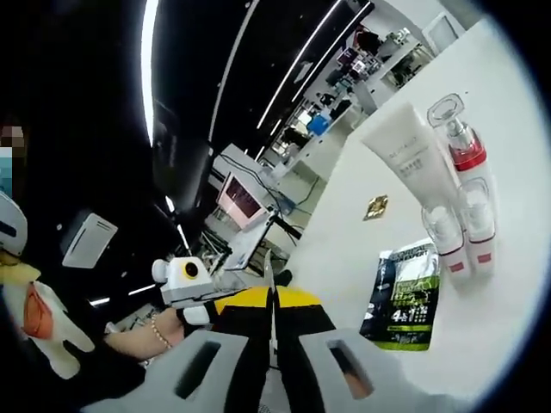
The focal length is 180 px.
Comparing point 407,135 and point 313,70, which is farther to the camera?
point 313,70

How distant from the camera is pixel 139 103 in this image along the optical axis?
146.9cm

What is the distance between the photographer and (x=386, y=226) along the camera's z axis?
0.303 m

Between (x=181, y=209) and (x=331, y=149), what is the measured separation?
232.6 cm

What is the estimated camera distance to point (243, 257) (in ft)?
2.204

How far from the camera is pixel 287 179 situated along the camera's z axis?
3.830 meters

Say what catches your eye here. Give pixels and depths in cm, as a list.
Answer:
- dark sachet (399,297): 18.0 cm
- tube (406,159): 12.2 cm

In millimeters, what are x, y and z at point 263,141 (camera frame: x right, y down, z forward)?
(-311, -2083, 5502)

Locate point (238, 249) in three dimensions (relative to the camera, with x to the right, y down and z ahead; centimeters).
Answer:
(-16.7, 20.7, 87.2)

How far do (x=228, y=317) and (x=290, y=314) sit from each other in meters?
0.029

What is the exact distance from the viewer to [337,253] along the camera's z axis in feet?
1.325

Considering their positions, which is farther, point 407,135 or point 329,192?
point 329,192

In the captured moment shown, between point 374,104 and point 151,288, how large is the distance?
19.229ft

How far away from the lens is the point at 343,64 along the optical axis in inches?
138.56

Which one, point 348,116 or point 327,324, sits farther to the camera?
point 348,116

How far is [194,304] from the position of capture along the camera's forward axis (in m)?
0.183

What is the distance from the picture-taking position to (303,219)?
3194mm

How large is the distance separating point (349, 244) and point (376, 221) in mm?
83
